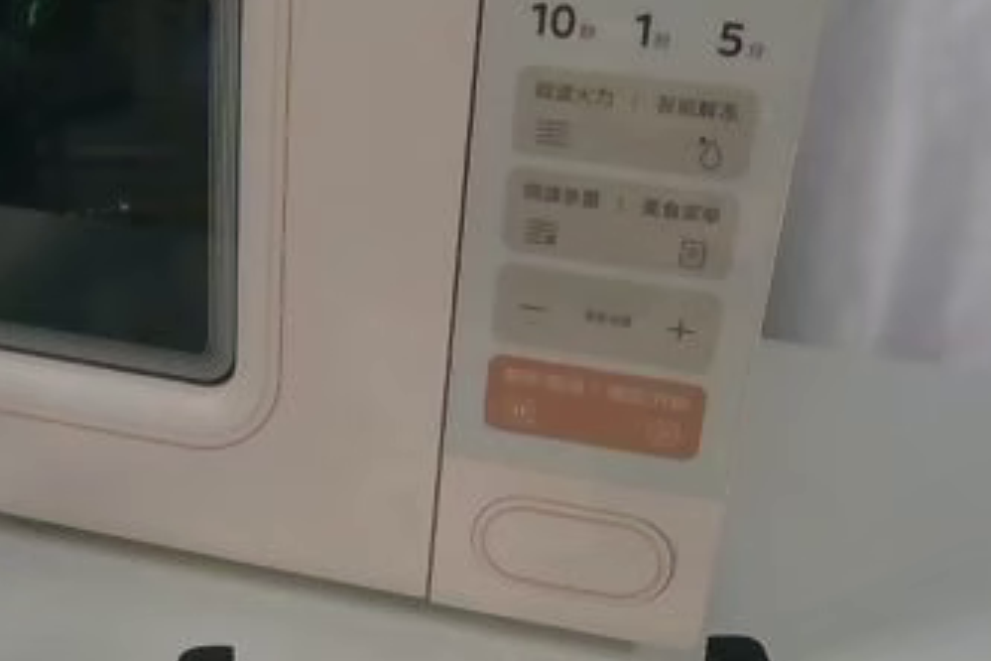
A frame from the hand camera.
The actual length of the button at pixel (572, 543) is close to 0.06 m.
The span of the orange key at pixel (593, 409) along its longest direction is 0.06 m.
